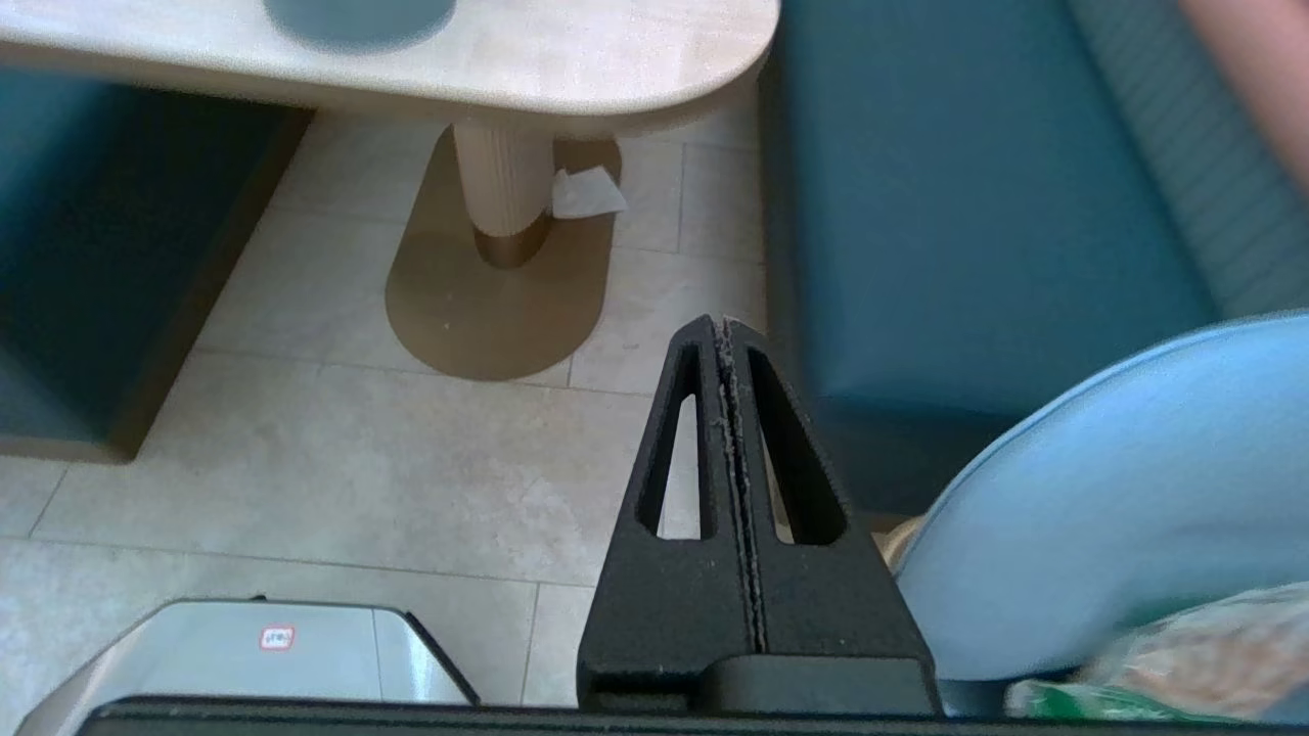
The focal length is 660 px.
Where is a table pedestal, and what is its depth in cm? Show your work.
Pixel: (497, 277)
Edges: (402, 242), (608, 267)
Size in pixels = sqrt((608 - 402)^2 + (267 - 242)^2) = 208 px
True size: about 38.2 cm
Depth = focal length * true size / size in pixels = 660 * 38.2 / 208 = 121.2 cm
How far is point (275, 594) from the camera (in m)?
0.90
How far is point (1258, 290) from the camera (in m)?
0.73
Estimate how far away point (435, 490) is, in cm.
98.5
